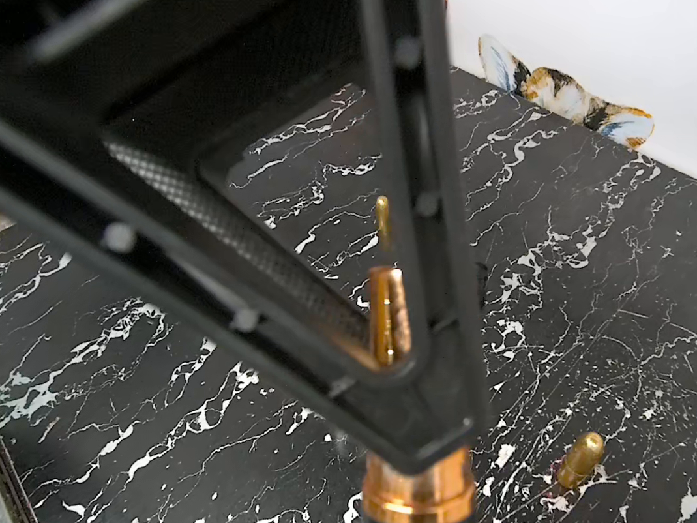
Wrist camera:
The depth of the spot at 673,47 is 0.461 m.
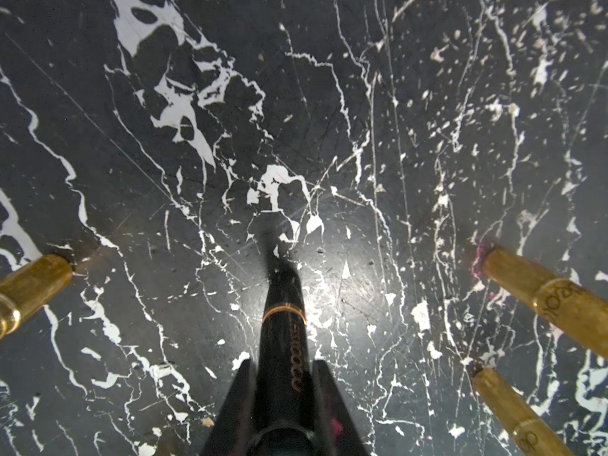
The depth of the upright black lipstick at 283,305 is 0.125 m.
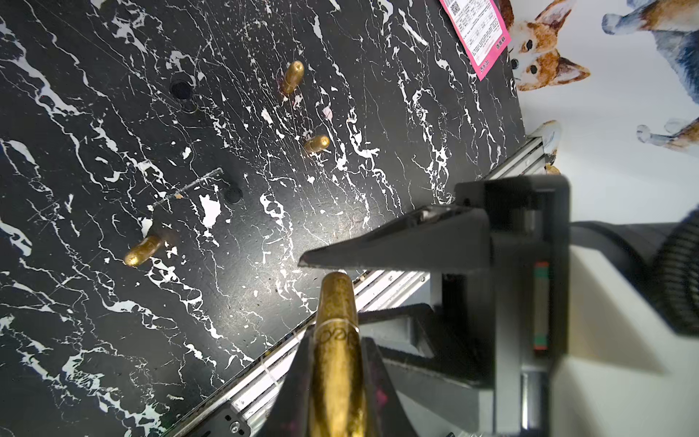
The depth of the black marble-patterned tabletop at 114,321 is 0.307 m.
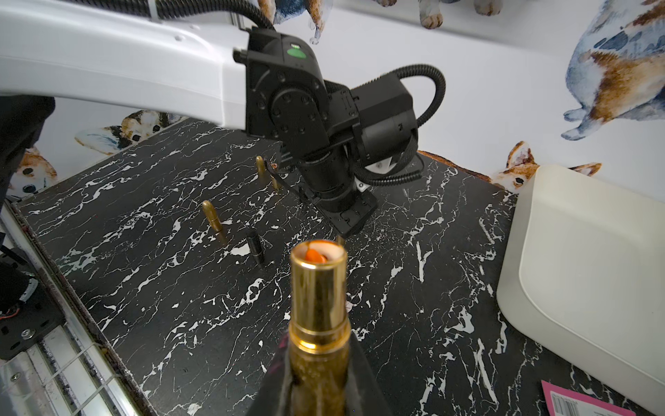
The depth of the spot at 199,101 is 0.161 m.
